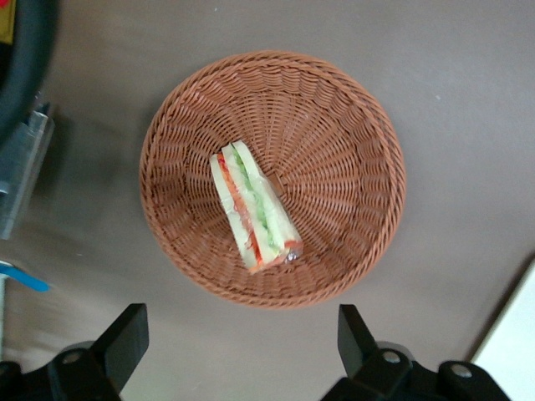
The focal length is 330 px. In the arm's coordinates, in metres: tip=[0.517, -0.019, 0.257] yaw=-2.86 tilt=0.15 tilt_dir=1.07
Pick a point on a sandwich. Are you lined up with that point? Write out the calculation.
Sandwich: pixel (253, 207)
Spot straight below the gripper: (273, 214)
Gap right in the image ≈ -0.020 m
Gap up in the image ≈ 0.006 m
Image right, in the arm's axes = (cos(yaw), sin(yaw)) = (cos(-2.86), sin(-2.86)) = (-0.961, -0.278)
Image up, in the arm's axes = (-sin(yaw), cos(yaw)) = (0.278, -0.961)
Move = gap right * image right + gap up * image up = -0.020 * (-0.961, -0.278) + 0.006 * (0.278, -0.961) = (0.021, 0.000) m
Target = tip + move = (0.517, -0.019) + (0.021, 0.000) = (0.538, -0.019) m
Distance to move = sqrt(0.021^2 + 0.000^2) = 0.021 m
Lined up (within 0.02 m)? 0.021 >= 0.02, so no
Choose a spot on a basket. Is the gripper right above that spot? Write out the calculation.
Basket: pixel (351, 158)
Spot straight below the gripper: (273, 214)
Gap right in the image ≈ 0.084 m
Gap up in the image ≈ 0.043 m
Image right, in the arm's axes = (cos(yaw), sin(yaw)) = (cos(-2.86), sin(-2.86)) = (-0.961, -0.278)
Image up, in the arm's axes = (-sin(yaw), cos(yaw)) = (0.278, -0.961)
Move = gap right * image right + gap up * image up = 0.084 * (-0.961, -0.278) + 0.043 * (0.278, -0.961) = (-0.069, -0.065) m
Target = tip + move = (0.517, -0.019) + (-0.069, -0.065) = (0.448, -0.084) m
Distance to move = sqrt((-0.069)^2 + (-0.065)^2) = 0.095 m
Lined up (within 0.02 m)? 0.095 >= 0.02, so no
